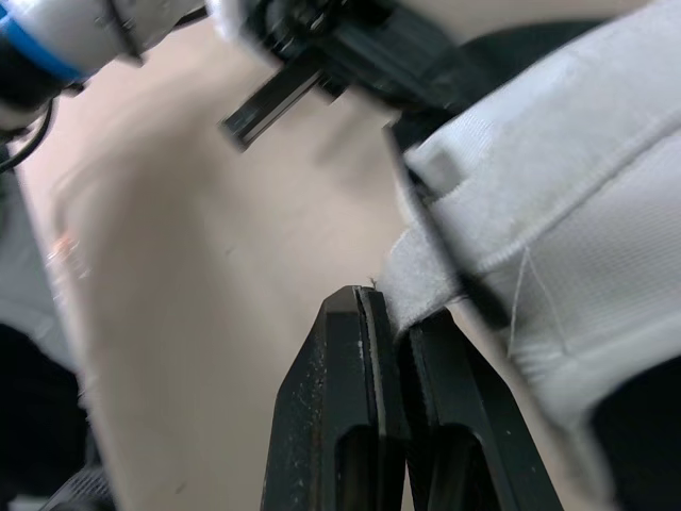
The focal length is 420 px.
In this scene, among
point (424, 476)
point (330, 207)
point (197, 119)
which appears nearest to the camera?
point (424, 476)

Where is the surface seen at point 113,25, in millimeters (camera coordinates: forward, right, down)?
(184, -101, -104)

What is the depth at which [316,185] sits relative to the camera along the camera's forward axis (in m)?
0.195

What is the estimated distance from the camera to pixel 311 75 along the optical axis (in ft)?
0.538

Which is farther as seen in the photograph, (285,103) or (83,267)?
(83,267)

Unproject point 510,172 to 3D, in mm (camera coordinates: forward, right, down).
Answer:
(72, 29, -15)

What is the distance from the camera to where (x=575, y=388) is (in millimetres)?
70

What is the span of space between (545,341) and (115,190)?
0.270 metres

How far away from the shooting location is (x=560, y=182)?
6.6 centimetres

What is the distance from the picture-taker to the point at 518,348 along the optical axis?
7.2 centimetres

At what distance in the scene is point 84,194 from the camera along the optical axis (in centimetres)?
27.7

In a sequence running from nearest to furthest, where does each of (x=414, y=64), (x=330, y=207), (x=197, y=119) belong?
(x=414, y=64) < (x=330, y=207) < (x=197, y=119)

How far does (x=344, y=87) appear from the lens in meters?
0.175

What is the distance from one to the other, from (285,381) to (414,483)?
0.97 inches

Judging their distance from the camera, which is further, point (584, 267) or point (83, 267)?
point (83, 267)

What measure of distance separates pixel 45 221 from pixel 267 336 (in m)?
0.210

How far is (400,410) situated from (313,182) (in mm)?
150

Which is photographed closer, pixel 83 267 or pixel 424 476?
pixel 424 476

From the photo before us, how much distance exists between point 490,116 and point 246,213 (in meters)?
0.141

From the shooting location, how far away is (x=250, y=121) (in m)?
0.163

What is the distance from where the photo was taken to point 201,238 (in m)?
0.212

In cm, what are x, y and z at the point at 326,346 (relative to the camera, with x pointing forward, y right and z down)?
(6.7, -0.2, 1.4)
